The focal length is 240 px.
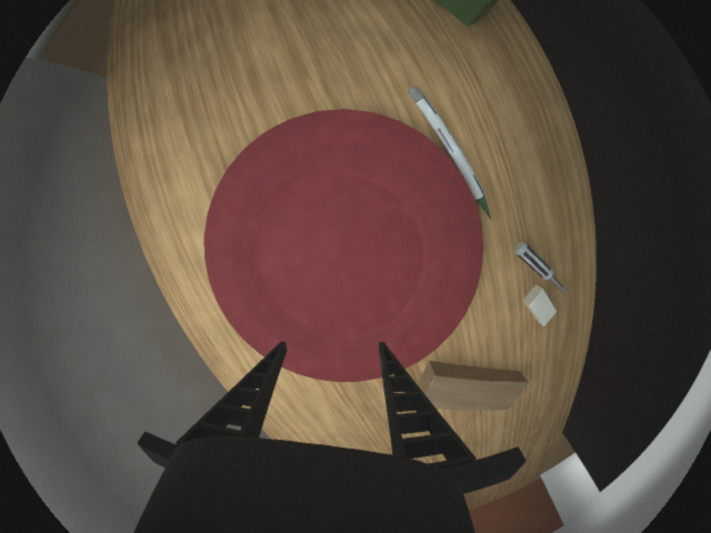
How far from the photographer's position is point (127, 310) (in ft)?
1.197

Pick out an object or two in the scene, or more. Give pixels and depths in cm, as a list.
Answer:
- plate [343, 243]: 21.2 cm
- pen [450, 146]: 18.0 cm
- block [470, 386]: 23.4 cm
- screwdriver [537, 263]: 20.3 cm

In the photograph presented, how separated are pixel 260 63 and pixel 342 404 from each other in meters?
0.395

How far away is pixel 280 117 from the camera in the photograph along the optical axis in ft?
0.599

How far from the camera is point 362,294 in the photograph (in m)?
0.226

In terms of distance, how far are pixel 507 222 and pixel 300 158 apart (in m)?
0.204

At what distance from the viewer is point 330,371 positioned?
0.242 meters

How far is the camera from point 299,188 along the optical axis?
0.650ft

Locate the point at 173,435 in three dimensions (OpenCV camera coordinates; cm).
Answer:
(-40.3, 37.6, 33.7)

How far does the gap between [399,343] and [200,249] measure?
8.96 inches

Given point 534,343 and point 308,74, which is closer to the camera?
point 308,74

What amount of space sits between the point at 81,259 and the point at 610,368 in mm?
1249

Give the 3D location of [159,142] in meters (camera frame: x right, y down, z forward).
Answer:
(-0.217, -0.137, 0.182)

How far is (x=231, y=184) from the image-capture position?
0.187 m

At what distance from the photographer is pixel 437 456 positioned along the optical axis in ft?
1.062

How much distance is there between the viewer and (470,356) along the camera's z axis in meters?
0.254

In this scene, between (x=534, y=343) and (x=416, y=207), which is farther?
(x=534, y=343)

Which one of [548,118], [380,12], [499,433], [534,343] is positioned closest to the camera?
[380,12]
